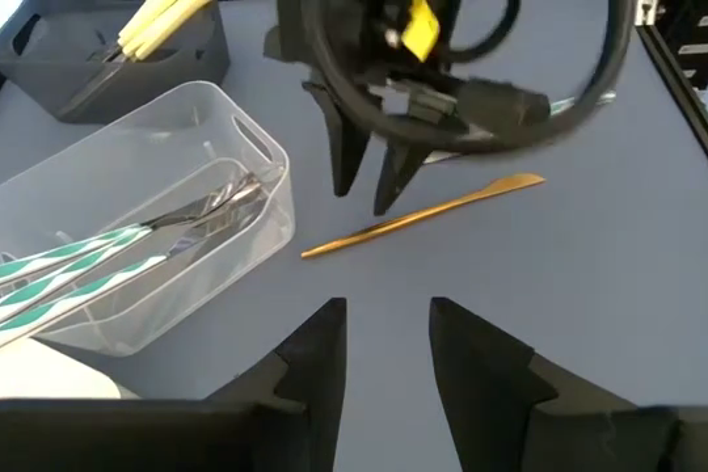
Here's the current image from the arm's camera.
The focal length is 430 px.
side-to-side offset of the green-and-white striped handle at (30, 321) from fingertips
(in inches) Use signs: + is right.

-7.4

Tell the distance of the fingers tips to the yellow utensil at (508, 184). (in inches)

11.6

To aim straight at the green-and-white striped handle at (30, 321), how far up or down in the gripper frame should the gripper travel, in inches? Use signs: + is up.

-2.7

